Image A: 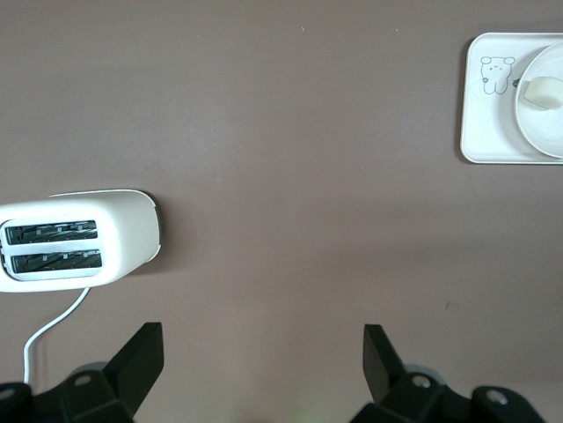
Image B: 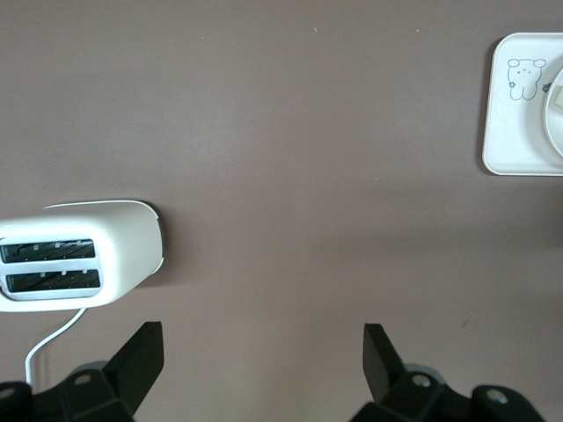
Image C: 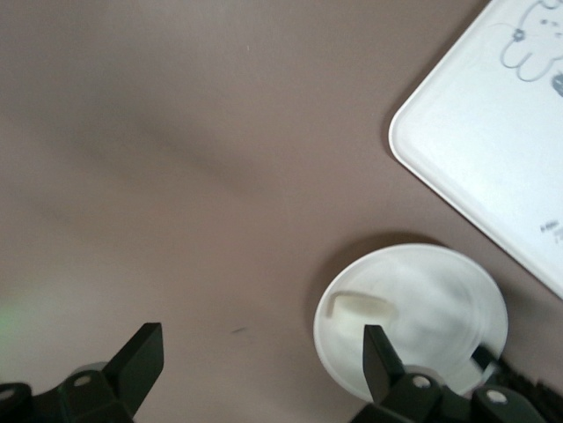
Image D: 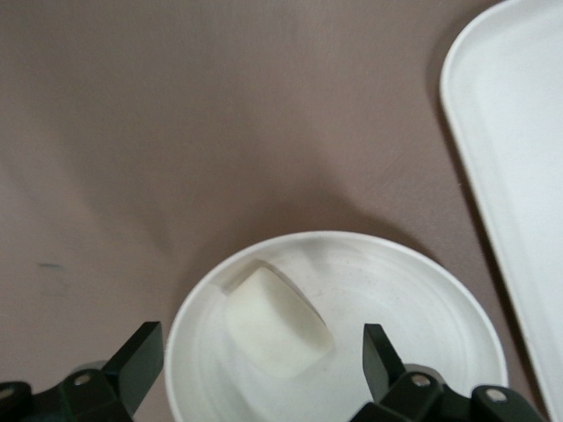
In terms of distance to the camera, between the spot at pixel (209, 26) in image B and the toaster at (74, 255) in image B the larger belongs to the spot at pixel (209, 26) in image B.
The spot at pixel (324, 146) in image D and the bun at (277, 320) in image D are 4 in apart.
